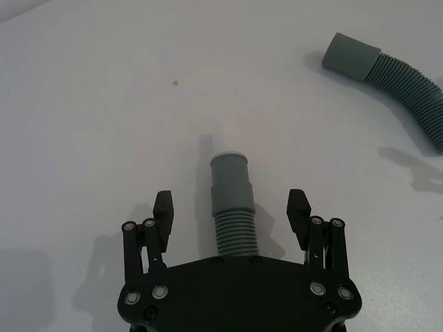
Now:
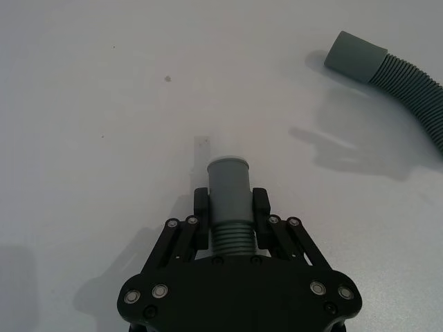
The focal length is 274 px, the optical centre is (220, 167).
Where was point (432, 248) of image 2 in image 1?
[425, 237]
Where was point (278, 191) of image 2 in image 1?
[277, 185]
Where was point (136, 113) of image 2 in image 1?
[146, 116]
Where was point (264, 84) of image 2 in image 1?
[265, 85]
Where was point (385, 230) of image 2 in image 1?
[379, 220]
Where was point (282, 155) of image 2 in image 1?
[281, 152]
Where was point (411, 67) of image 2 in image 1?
[403, 65]
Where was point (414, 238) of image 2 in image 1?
[408, 228]
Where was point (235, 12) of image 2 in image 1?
[238, 17]
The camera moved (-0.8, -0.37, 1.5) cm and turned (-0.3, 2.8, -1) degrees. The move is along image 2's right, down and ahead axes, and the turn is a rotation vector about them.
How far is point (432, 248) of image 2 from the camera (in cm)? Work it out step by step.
Match in image 1: (425, 237)
Lens distortion: small
Without the rotation = (425, 237) rotated by (0.3, -2.8, 1) degrees = (403, 236)
Shift in x = 403 - 432 = -29 px
Pixels from centre = 403 - 220 = 183 px
Depth = (focal length · move right - pixels from centre · move ahead) / shift = (274 · (-0.8) - 183 · 1.5) / (-29) = (-219.2 - 274.5) / (-29) = -493.7 / (-29) = 17.0 cm
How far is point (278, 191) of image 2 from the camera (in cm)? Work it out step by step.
Match in image 1: (277, 185)
Lens distortion: small
Without the rotation = (277, 185) rotated by (0.3, -2.8, 1) degrees = (263, 184)
Shift in x = 263 - 278 = -15 px
Pixels from centre = 263 - 220 = 43 px
Depth = (focal length · move right - pixels from centre · move ahead) / shift = (274 · (-0.8) - 43 · 1.5) / (-15) = (-219.2 - 64.5) / (-15) = -283.7 / (-15) = 18.9 cm
